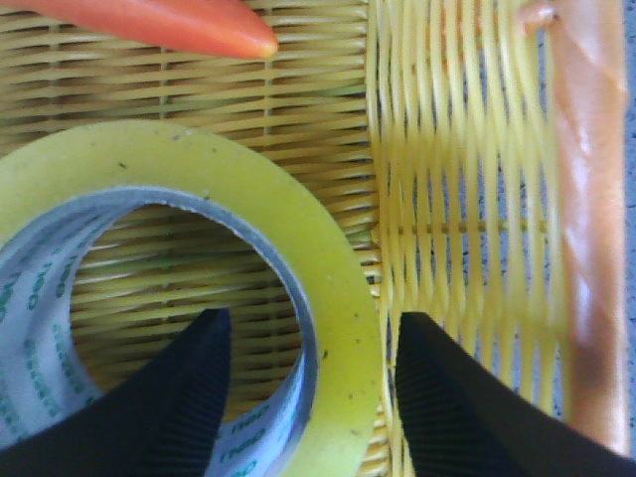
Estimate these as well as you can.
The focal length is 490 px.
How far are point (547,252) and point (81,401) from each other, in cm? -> 13.6 centimetres
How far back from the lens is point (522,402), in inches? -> 3.0 inches
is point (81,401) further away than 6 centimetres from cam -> yes
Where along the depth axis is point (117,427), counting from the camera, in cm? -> 6.6 centimetres
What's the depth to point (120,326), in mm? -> 162 millimetres
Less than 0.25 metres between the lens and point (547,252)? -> yes
